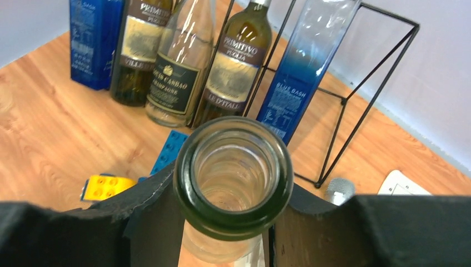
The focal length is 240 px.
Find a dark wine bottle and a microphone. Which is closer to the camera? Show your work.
Dark wine bottle: pixel (246, 39), depth ≈ 33.1 cm
Microphone: pixel (340, 188), depth ≈ 39.1 cm
Depths: 33.1 < 39.1
Closer: dark wine bottle
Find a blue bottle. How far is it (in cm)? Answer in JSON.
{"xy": [95, 14], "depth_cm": 36.4}
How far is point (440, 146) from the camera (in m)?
0.497
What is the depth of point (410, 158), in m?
0.470
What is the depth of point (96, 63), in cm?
40.4
